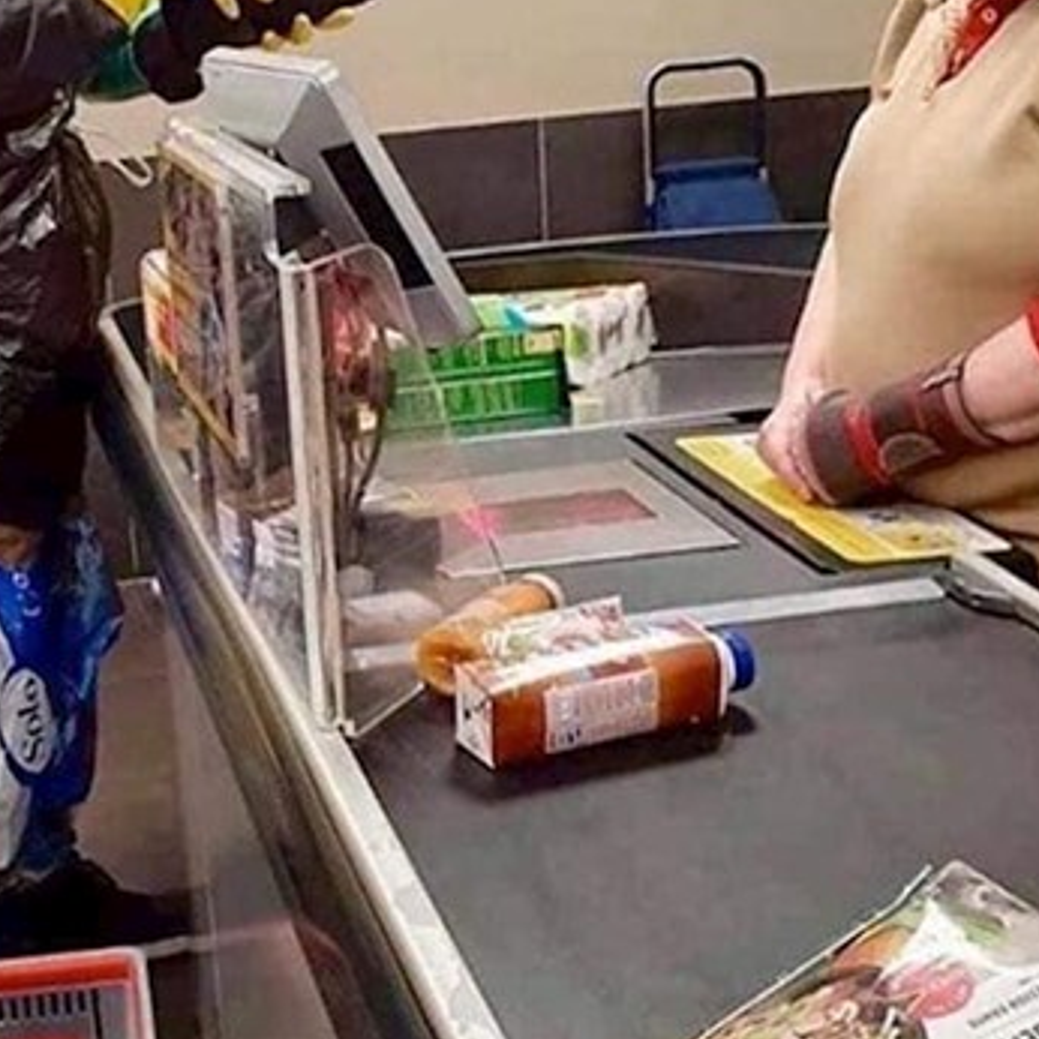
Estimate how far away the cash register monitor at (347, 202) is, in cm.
159.0
